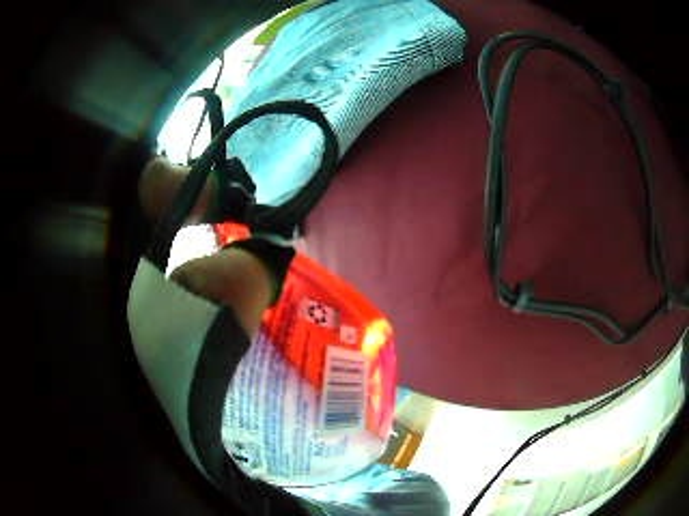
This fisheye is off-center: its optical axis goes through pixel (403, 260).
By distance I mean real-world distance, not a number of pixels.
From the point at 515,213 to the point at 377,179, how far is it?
0.258 feet

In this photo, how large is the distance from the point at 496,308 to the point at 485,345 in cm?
4.1

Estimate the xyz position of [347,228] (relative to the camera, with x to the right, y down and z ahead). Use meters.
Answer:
(-0.045, -0.025, 0.136)

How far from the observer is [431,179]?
0.08 m

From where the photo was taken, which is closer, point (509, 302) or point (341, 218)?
point (509, 302)

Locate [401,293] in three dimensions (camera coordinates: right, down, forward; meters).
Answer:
(-0.002, 0.027, 0.139)

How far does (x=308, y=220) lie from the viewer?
0.534 feet

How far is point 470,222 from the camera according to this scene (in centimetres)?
8.2

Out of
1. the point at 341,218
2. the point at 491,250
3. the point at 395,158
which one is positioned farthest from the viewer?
the point at 341,218

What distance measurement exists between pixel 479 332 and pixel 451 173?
0.347 ft

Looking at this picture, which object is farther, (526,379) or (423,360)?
(423,360)

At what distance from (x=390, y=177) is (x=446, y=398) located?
0.962ft

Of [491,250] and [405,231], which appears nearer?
[491,250]

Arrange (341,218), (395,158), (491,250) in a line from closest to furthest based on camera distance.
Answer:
(491,250) → (395,158) → (341,218)

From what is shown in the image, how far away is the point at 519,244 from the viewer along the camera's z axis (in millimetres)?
74

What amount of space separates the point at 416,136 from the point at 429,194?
0.103ft

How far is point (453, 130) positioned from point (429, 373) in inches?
9.11

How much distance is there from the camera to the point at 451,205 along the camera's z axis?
0.08 meters

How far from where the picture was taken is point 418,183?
0.09 metres

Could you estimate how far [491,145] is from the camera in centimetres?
4.3

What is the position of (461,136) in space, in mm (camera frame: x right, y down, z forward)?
(26, -55, 63)

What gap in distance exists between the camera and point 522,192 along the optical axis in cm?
6.2

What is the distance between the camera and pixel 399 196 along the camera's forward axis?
9.7cm
